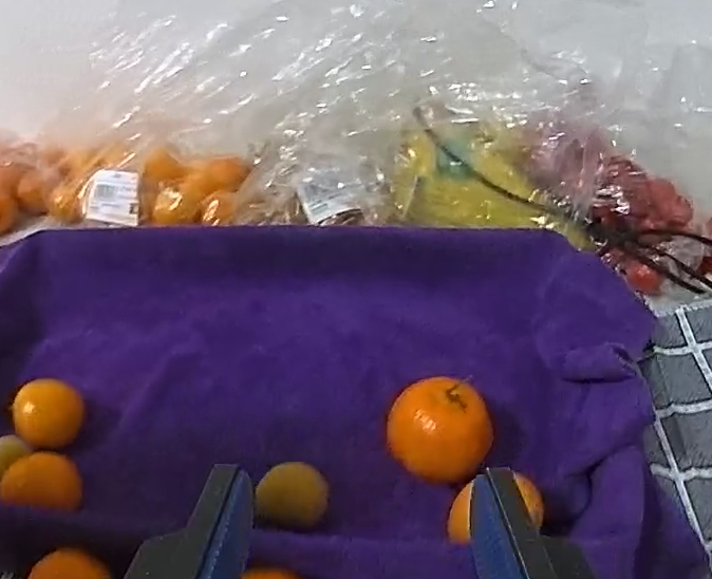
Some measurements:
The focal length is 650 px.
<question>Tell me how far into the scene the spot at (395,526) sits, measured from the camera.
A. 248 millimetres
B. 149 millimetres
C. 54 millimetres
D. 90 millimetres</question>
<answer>A</answer>
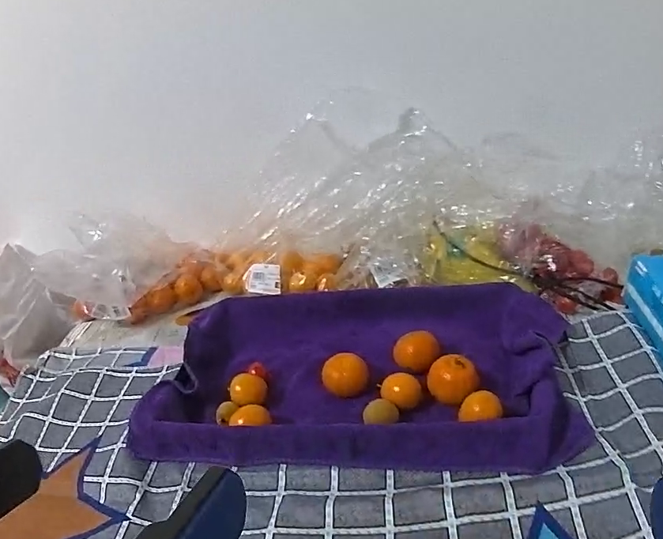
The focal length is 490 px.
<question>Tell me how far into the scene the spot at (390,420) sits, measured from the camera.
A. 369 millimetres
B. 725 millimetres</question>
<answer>A</answer>
